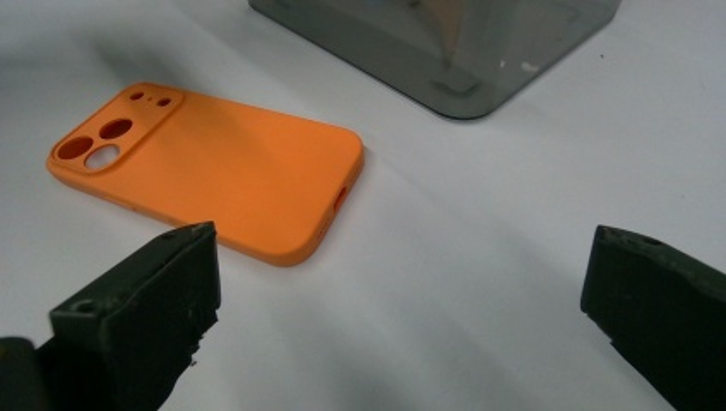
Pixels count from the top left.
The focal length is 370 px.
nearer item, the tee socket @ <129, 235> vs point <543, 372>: Tee socket not visible
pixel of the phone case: <213, 168>
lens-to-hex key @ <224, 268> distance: Not in this picture
